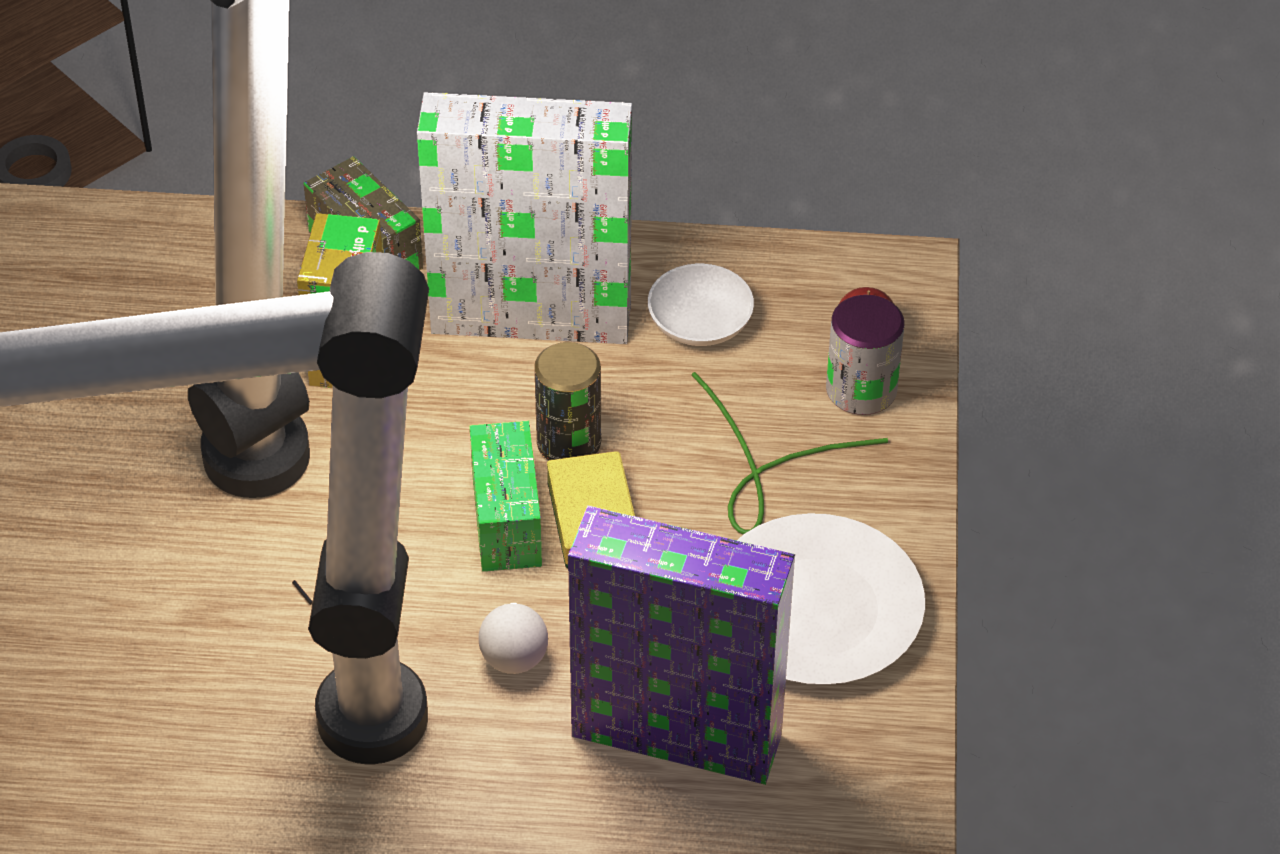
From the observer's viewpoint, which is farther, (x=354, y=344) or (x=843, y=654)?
(x=843, y=654)

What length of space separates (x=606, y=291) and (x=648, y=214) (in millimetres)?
1282

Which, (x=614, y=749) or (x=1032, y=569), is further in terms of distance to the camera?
(x=1032, y=569)

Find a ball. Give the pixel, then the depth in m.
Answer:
(513, 638), 2.763 m

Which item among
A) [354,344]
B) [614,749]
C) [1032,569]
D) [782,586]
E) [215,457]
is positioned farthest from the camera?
[1032,569]

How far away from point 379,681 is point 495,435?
0.331m

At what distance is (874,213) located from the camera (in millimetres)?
4303

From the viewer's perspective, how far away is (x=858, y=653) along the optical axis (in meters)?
2.819

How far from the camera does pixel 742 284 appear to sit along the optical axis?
3.108 meters

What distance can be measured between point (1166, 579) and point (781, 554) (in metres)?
1.431

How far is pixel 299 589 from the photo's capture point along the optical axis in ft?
9.416

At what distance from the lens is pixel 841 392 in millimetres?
3009

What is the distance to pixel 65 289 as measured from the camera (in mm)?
3136

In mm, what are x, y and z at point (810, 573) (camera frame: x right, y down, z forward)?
(168, 144, 2887)

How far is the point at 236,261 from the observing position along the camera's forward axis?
2674 mm

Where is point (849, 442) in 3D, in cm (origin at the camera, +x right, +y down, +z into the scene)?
(21.4, 1.6, 299.6)

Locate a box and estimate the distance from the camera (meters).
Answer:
(678,643), 2.602 meters

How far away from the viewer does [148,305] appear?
312.2 cm

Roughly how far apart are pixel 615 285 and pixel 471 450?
0.815 ft
